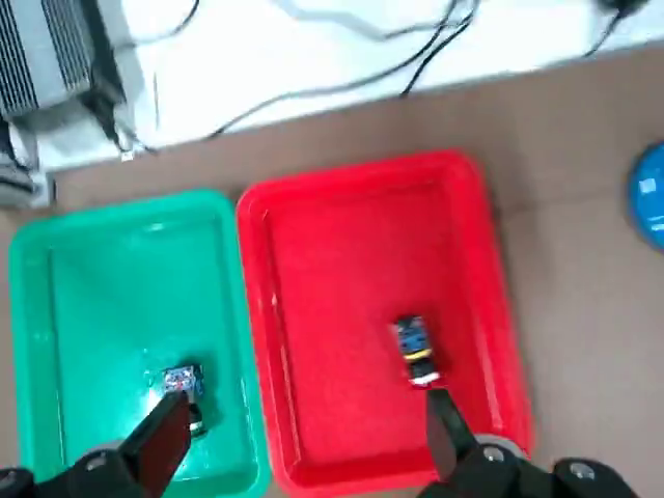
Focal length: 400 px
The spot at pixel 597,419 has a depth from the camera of 42.1 cm.
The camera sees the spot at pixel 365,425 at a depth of 43.2 cm.
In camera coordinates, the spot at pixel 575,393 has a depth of 42.5 cm.
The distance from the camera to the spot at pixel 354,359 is 44.0 cm.
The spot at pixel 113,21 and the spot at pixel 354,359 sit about 50.9 cm from each other.
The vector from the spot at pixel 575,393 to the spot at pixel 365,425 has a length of 22.6 cm.
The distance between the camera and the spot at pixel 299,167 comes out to 46.7 cm.
